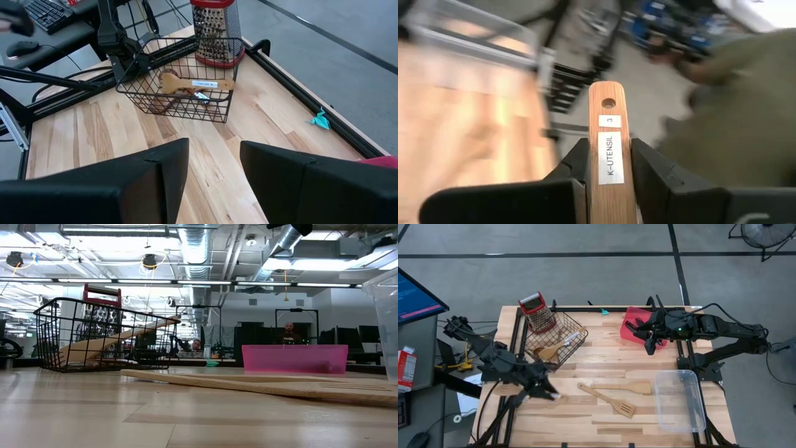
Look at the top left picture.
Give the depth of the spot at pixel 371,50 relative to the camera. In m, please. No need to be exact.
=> Roughly 1.85 meters from the viewpoint.
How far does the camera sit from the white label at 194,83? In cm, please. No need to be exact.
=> Somewhere near 50 centimeters.
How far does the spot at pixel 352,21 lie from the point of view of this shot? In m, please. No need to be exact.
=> Around 2.16 meters.
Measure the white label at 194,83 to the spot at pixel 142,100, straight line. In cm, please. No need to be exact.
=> 21 centimeters
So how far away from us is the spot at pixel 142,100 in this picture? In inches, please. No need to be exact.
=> 24 inches, roughly.
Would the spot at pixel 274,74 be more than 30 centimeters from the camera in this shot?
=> yes
